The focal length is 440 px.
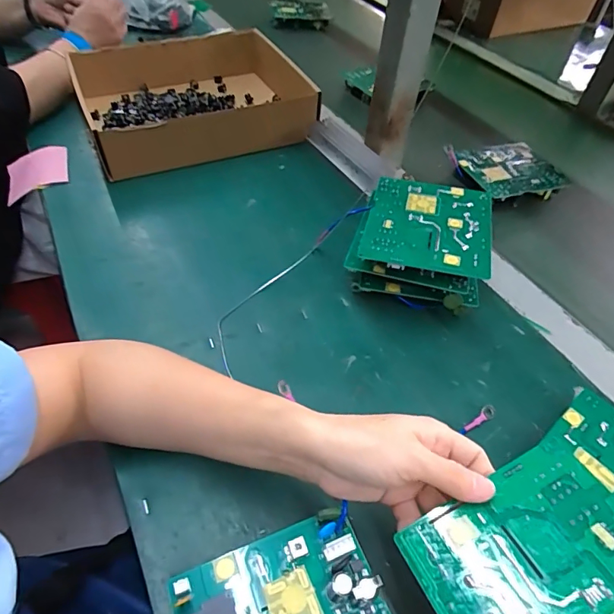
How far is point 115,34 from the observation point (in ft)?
2.158

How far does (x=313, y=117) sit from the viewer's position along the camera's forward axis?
0.614 m

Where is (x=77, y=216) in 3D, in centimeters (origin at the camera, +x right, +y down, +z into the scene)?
(-26.0, -10.3, 50.5)

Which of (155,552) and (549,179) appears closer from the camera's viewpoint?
(155,552)

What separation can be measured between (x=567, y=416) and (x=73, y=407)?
0.363 metres

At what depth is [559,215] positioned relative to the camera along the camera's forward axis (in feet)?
1.888

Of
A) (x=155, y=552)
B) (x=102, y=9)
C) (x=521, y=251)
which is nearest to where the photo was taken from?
(x=155, y=552)

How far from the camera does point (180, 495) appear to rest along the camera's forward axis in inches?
12.77

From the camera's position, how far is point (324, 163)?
59.1 centimetres

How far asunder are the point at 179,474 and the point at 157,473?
1.6 centimetres

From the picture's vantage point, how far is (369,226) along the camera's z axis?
1.393ft

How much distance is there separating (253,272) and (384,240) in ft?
0.472

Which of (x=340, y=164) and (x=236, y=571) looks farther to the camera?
(x=340, y=164)

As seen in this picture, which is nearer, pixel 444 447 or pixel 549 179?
pixel 444 447

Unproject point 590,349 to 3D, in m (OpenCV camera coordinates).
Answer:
(0.271, 0.040, 0.425)

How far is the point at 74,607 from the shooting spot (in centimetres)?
37.8

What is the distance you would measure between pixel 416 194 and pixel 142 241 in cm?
29.5

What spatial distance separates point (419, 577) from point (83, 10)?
0.854 m

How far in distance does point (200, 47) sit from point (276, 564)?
2.332ft

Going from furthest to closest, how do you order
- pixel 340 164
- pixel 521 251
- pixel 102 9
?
pixel 102 9, pixel 340 164, pixel 521 251

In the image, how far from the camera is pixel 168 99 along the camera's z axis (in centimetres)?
63.7

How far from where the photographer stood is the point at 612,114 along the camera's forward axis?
73.8 centimetres

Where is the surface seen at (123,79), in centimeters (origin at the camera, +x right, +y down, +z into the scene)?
(-27.7, -34.3, 67.1)
